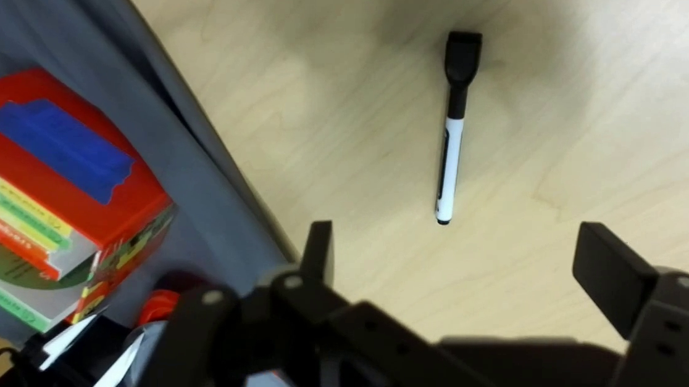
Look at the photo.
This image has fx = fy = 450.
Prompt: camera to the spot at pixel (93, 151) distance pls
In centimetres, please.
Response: approx. 30.6 centimeters

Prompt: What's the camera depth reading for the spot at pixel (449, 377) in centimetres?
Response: approx. 7.5 centimeters

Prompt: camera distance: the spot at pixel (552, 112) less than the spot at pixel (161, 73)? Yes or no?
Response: yes

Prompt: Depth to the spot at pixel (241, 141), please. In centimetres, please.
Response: approx. 32.3 centimeters

